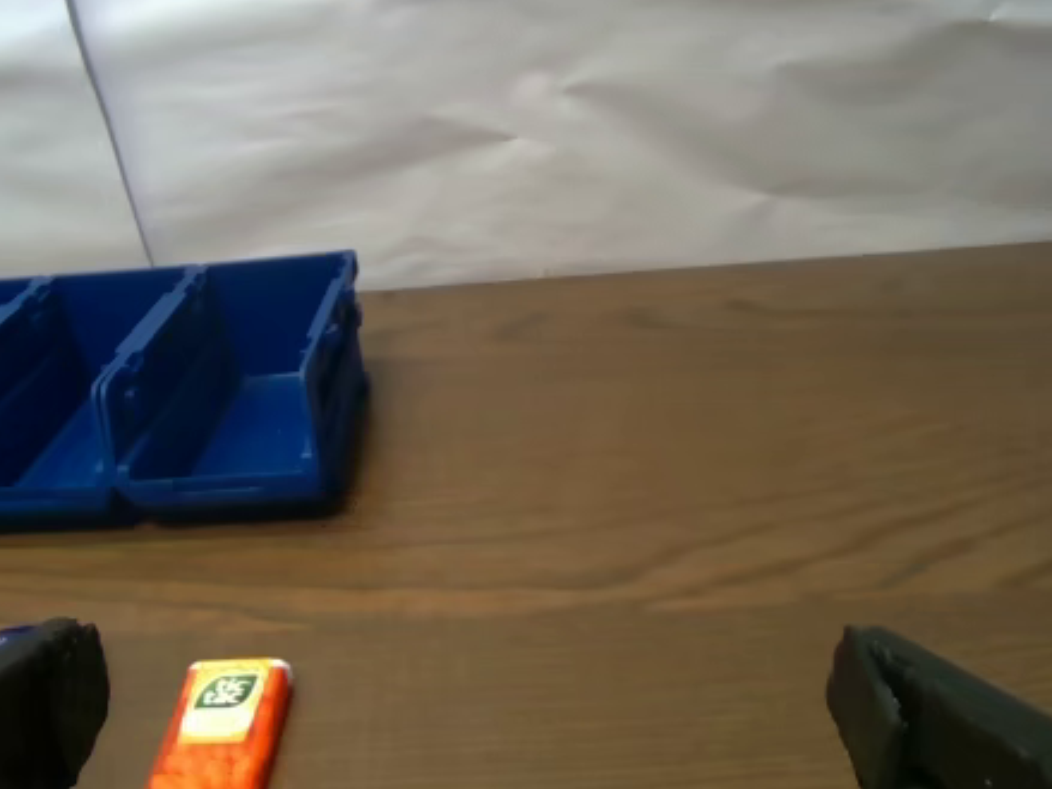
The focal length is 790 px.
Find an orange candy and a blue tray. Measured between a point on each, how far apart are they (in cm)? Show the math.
Orange candy: pixel (209, 773), depth ≈ 25.5 cm
Blue tray: pixel (125, 358), depth ≈ 37.3 cm
Offset in the image plane ≈ 16.1 cm
Depth offset = 37.3 − 25.5 = 11.8 cm
Straight-line distance = √(offset in the image plane² + depth offset²) = √(16.1² + 11.8²) = 20.0 cm
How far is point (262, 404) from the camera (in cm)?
48.3
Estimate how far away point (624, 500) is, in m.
0.380
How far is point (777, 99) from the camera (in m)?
0.527
